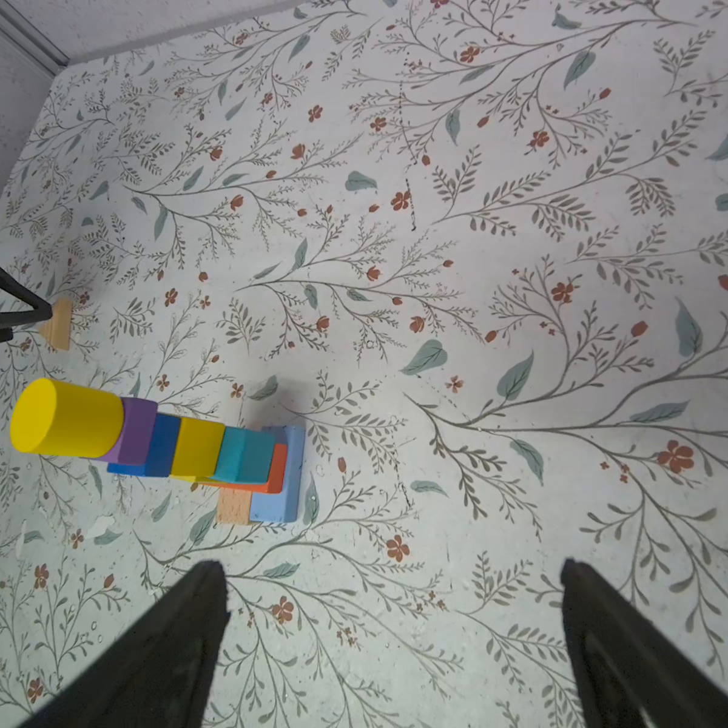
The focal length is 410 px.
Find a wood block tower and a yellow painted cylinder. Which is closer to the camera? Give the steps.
Wood block tower: pixel (194, 448), depth ≈ 22.6 cm
Yellow painted cylinder: pixel (68, 417), depth ≈ 17.1 cm
Depths: 17.1 < 22.6
Closer: yellow painted cylinder
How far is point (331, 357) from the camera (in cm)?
30.6
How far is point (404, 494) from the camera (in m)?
0.26
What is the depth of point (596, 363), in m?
0.24
